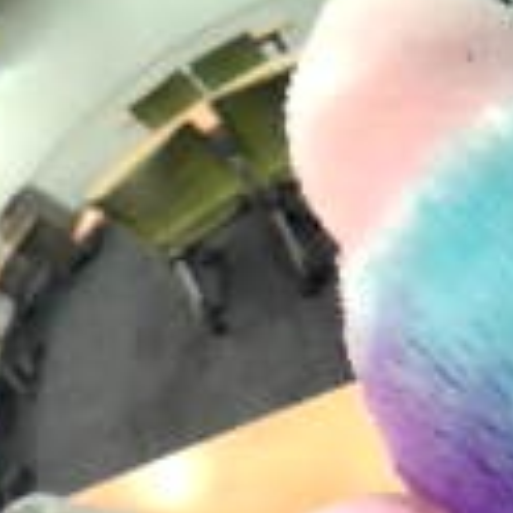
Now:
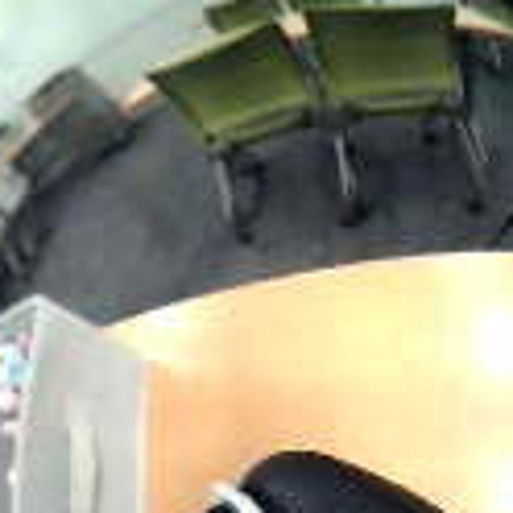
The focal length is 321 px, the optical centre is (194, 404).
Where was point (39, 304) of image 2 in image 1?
[46, 501]
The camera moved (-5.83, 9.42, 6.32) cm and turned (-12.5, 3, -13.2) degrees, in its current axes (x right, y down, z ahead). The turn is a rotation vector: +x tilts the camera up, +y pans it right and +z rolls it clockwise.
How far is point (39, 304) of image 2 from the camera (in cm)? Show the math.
Match in image 1: (46, 501)
Lens distortion: too large to triangulate
Depth by eye ≈ 28.1 cm
